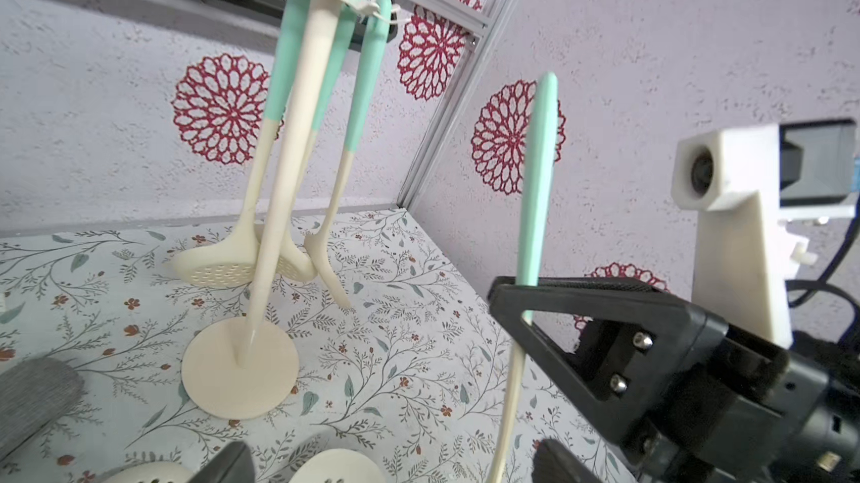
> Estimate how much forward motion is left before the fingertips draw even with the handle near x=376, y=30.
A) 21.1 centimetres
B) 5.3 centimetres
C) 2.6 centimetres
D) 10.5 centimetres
A
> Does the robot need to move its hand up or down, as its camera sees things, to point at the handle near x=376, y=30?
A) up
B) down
A
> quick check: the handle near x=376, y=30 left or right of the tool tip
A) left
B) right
A
